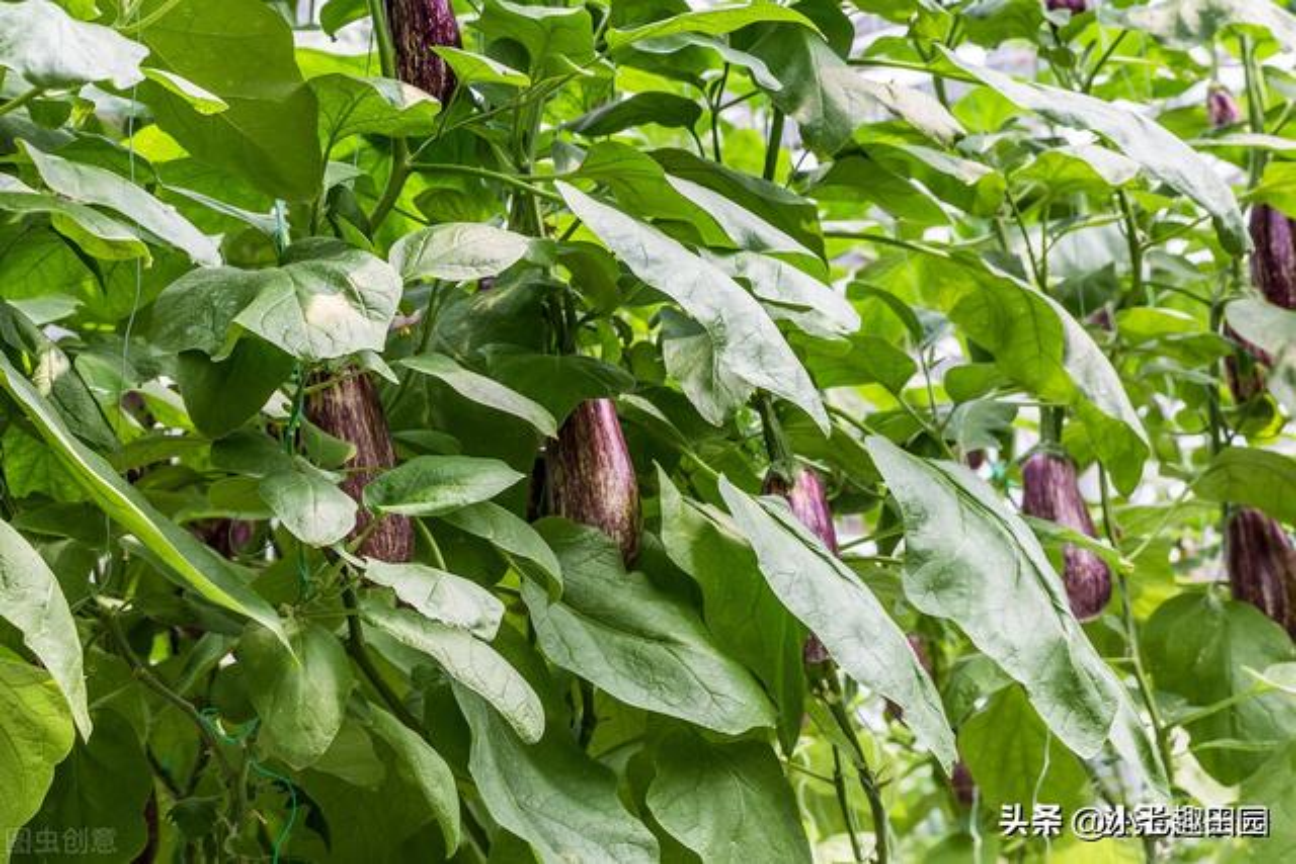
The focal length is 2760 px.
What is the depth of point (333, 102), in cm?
191.9
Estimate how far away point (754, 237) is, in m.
1.966
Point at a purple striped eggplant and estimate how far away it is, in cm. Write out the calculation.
Location: (811, 519)
Edges: (798, 466), (823, 662)
Span in pixels = √((823 - 798)² + (662 - 466)²) = 198 px
Actual span ≈ 15.0 cm
Distance = focal length · actual span / span in pixels = 2760 · 15.0 / 198 = 209.1 cm
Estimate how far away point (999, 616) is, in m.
1.973
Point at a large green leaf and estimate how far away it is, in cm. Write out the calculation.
Location: (1003, 595)
Edges: (877, 438), (1153, 786)
Span in pixels = √((1153 - 877)² + (786 - 438)²) = 444 px
Actual span ≈ 32.1 cm
Distance = focal length · actual span / span in pixels = 2760 · 32.1 / 444 = 199.5 cm
